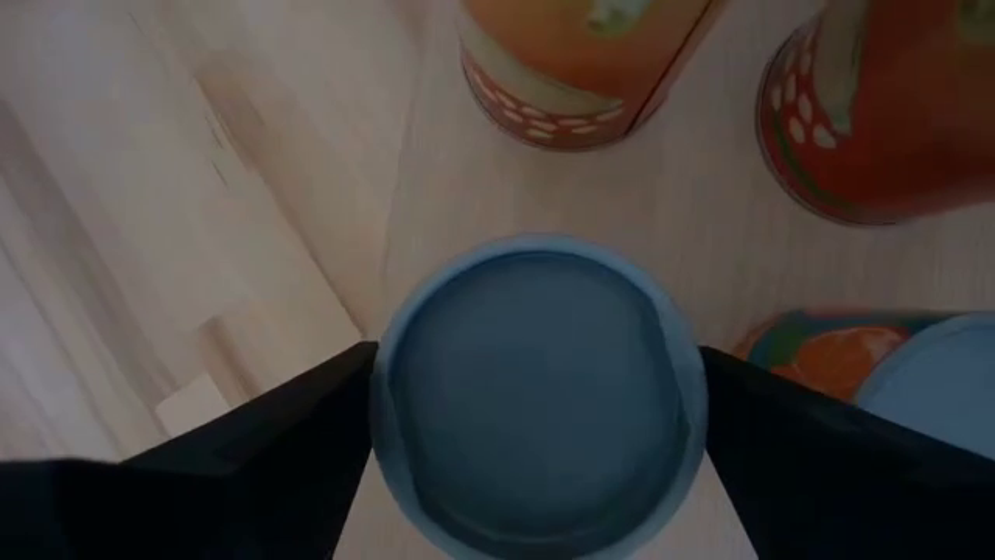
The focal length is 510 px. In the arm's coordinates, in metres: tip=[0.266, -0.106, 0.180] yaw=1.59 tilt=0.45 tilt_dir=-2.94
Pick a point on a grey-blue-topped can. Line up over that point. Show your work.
Grey-blue-topped can: pixel (535, 395)
Spot straight below the gripper: (547, 372)
Gap right in the picture ≈ -0.003 m
Gap up in the picture ≈ -0.004 m
Picture right, in the arm's axes = (cos(yaw), sin(yaw)) = (cos(1.59), sin(1.59)) = (-0.019, 1.000)
Picture up, in the arm's axes = (-sin(yaw), cos(yaw)) = (-1.000, -0.019)
Move = gap right × picture right + gap up × picture up = -0.003 × (-0.019, 1.000) + (-0.004) × (-1.000, -0.019) = (0.004, -0.003) m
Target = tip + move = (0.266, -0.106) + (0.004, -0.003) = (0.270, -0.109) m
Length of the move = √(0.004² + (-0.003)²) = 0.005 m
Lined up before moving (within 0.02 m)? 0.005 < 0.02, so yes
